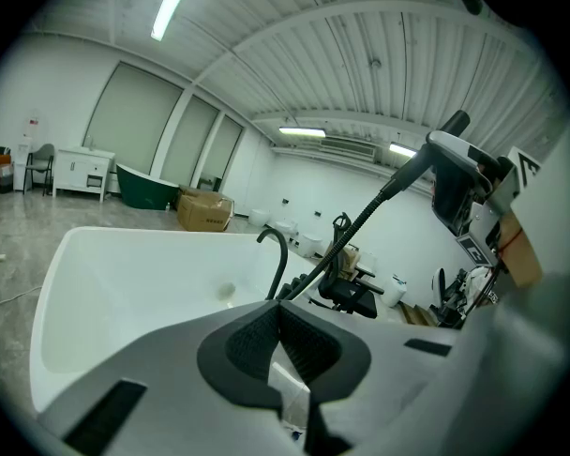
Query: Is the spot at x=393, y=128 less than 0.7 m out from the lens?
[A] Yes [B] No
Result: [B] No
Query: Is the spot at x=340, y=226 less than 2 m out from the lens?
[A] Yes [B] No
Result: [A] Yes
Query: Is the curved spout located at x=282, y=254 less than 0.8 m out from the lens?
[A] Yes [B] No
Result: [A] Yes
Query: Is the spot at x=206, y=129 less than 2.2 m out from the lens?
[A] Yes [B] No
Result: [B] No
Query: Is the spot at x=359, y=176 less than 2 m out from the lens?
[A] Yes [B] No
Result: [B] No
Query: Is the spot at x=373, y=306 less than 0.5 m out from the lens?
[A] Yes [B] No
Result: [B] No
